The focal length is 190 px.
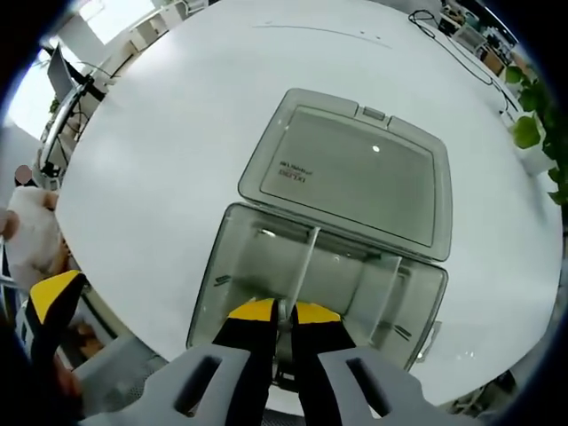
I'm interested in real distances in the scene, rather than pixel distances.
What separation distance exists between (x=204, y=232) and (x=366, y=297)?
152mm

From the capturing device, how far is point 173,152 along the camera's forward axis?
182 millimetres

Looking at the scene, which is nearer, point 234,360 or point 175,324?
point 234,360

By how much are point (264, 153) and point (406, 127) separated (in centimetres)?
13.2

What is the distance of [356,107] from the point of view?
138 millimetres

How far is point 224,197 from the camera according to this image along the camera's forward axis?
16.4cm

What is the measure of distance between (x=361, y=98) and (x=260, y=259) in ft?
0.67

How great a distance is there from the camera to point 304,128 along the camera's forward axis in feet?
0.46

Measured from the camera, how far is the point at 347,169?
0.13 meters

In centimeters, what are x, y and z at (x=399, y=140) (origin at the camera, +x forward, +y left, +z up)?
(13.3, -10.2, 6.8)

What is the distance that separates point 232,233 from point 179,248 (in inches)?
3.10

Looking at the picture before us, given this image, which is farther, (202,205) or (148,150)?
(148,150)

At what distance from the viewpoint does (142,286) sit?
0.513 feet

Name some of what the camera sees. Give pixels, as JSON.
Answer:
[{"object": "open clear plastic box", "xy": [232, 266]}, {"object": "clear divider", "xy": [303, 264]}]

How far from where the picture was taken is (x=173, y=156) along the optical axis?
181 millimetres

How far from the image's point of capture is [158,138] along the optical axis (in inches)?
7.51

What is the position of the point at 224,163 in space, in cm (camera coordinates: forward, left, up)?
(17.1, 5.9, 5.2)

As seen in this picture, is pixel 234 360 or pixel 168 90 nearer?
pixel 234 360
